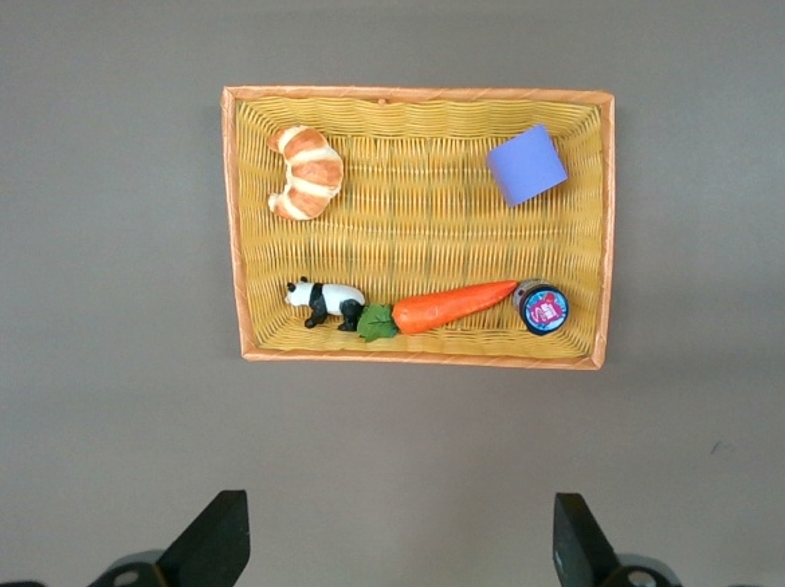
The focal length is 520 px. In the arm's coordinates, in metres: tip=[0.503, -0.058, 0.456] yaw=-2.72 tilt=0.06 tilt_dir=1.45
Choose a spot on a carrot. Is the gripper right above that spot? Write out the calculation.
Carrot: pixel (419, 314)
Going straight down, the gripper lands at: (437, 327)
Offset right in the picture ≈ -0.020 m
Offset up in the picture ≈ 0.017 m
Picture right, in the arm's axes = (cos(yaw), sin(yaw)) = (cos(-2.72), sin(-2.72)) = (-0.912, -0.409)
Picture up, in the arm's axes = (-sin(yaw), cos(yaw)) = (0.409, -0.912)
Move = offset right · picture right + offset up · picture up = -0.020 · (-0.912, -0.409) + 0.017 · (0.409, -0.912) = (0.025, -0.007) m
Target = tip + move = (0.503, -0.058) + (0.025, -0.007) = (0.528, -0.065) m
Distance to move = √(0.025² + (-0.007)²) = 0.026 m
Lined up (within 0.02 m)? 0.026 ≥ 0.02, so no
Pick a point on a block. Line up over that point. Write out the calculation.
Block: pixel (526, 166)
Going straight down, the gripper lands at: (437, 327)
Offset right in the picture ≈ 0.092 m
Offset up in the picture ≈ 0.169 m
Picture right, in the arm's axes = (cos(yaw), sin(yaw)) = (cos(-2.72), sin(-2.72)) = (-0.912, -0.409)
Picture up, in the arm's axes = (-sin(yaw), cos(yaw)) = (0.409, -0.912)
Move = offset right · picture right + offset up · picture up = 0.092 · (-0.912, -0.409) + 0.169 · (0.409, -0.912) = (-0.015, -0.192) m
Target = tip + move = (0.503, -0.058) + (-0.015, -0.192) = (0.488, -0.250) m
Distance to move = √((-0.015)² + (-0.192)²) = 0.193 m
Lined up already (within 0.02 m)? 0.193 ≥ 0.02, so no
